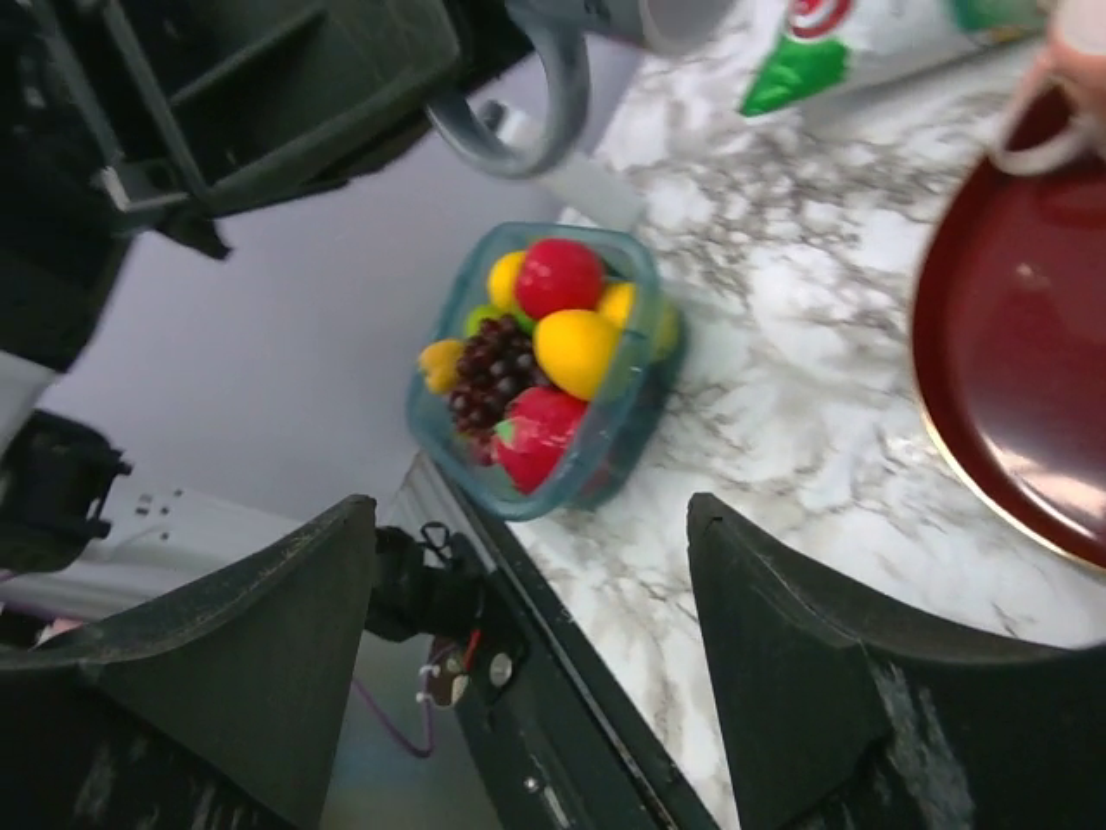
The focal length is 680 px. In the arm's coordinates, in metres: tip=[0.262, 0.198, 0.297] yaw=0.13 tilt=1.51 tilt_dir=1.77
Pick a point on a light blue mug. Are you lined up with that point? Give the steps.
Light blue mug: at (666, 26)
Where the gripper would land if lowered straight down: (1025, 692)
Offset right in the picture ≈ 0.076 m (as if seen from straight overhead; perspective puts the point's pixel left of the landing spot)
Offset up in the picture ≈ 0.048 m
Picture right, in the arm's axes = (cos(yaw), sin(yaw)) = (cos(0.13), sin(0.13)) = (0.992, 0.130)
Picture up, in the arm's axes = (-sin(yaw), cos(yaw)) = (-0.130, 0.992)
Move = offset right × picture right + offset up × picture up = 0.076 × (0.992, 0.130) + 0.048 × (-0.130, 0.992) = (0.069, 0.057) m
Goal = tip + move = (0.262, 0.198) + (0.069, 0.057) = (0.331, 0.255) m
Distance to move = √(0.069² + 0.057²) = 0.089 m
Lined up (within 0.02 m)? 0.089 ≥ 0.02, so no
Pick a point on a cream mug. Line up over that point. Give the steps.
Cream mug: at (1068, 64)
Where the gripper would land if lowered straight down: (1025, 692)
Offset right in the picture ≈ 0.136 m
Offset up in the picture ≈ 0.222 m
Picture right, in the arm's axes = (cos(yaw), sin(yaw)) = (cos(0.13), sin(0.13)) = (0.992, 0.130)
Picture up, in the arm's axes = (-sin(yaw), cos(yaw)) = (-0.130, 0.992)
Move = offset right × picture right + offset up × picture up = 0.136 × (0.992, 0.130) + 0.222 × (-0.130, 0.992) = (0.106, 0.238) m
Goal = tip + move = (0.262, 0.198) + (0.106, 0.238) = (0.368, 0.436) m
Distance to move = √(0.106² + 0.238²) = 0.261 m
Lined up before moving (within 0.02 m)? 0.261 ≥ 0.02, so no
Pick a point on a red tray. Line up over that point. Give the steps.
Red tray: at (1008, 332)
Where the gripper would land if lowered straight down: (1025, 692)
Offset right in the picture ≈ 0.059 m (as if seen from straight overhead; perspective puts the point's pixel left of the landing spot)
Offset up in the picture ≈ 0.171 m
Picture right, in the arm's axes = (cos(yaw), sin(yaw)) = (cos(0.13), sin(0.13)) = (0.992, 0.130)
Picture up, in the arm's axes = (-sin(yaw), cos(yaw)) = (-0.130, 0.992)
Move = offset right × picture right + offset up × picture up = 0.059 × (0.992, 0.130) + 0.171 × (-0.130, 0.992) = (0.036, 0.177) m
Goal = tip + move = (0.262, 0.198) + (0.036, 0.177) = (0.298, 0.375) m
Distance to move = √(0.036² + 0.177²) = 0.181 m
Lined up before moving (within 0.02 m)? 0.181 ≥ 0.02, so no
